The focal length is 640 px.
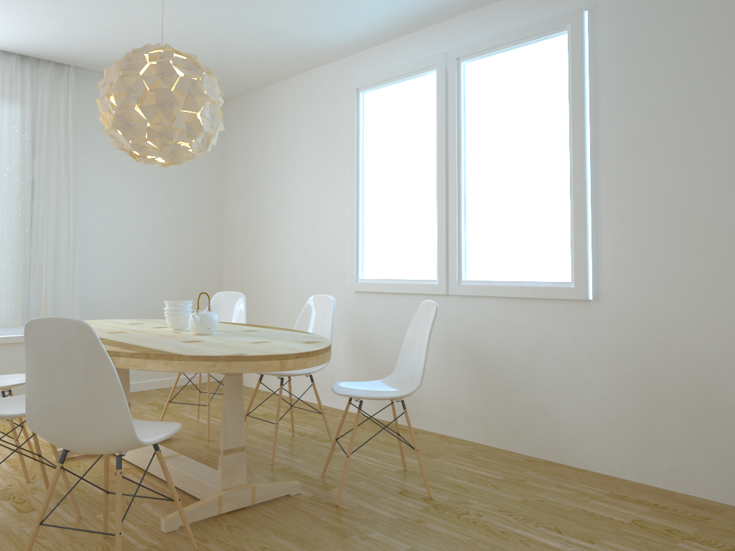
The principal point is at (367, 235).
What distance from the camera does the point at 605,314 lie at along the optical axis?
3.32 metres

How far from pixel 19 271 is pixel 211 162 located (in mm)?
1972

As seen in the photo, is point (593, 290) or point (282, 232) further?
point (282, 232)

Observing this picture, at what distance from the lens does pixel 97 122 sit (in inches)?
211

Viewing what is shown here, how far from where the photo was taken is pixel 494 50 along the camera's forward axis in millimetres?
3867

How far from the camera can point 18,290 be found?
188 inches

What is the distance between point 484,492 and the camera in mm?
3015

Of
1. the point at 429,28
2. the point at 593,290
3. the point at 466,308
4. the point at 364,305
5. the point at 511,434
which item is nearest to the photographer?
the point at 593,290

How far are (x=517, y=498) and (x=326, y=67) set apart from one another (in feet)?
11.5

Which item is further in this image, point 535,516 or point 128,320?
point 128,320

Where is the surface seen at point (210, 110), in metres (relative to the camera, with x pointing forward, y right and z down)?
(3.24, -0.80, -0.63)

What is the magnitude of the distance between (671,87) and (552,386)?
1.68m

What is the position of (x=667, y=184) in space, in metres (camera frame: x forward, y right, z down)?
(3.12, 1.47, -0.25)

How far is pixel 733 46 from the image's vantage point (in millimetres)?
2929

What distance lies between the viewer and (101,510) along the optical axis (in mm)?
2772

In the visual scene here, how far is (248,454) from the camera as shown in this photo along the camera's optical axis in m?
3.62

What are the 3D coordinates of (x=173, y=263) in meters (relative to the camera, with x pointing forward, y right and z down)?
(5.78, -1.77, 0.26)

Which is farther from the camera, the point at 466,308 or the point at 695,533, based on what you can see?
the point at 466,308

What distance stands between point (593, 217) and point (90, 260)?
13.1 feet

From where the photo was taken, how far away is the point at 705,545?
2.44 meters

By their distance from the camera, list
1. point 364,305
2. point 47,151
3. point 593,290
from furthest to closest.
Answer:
point 47,151
point 364,305
point 593,290

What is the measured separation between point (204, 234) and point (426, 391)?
2.85m

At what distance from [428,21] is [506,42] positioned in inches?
26.1
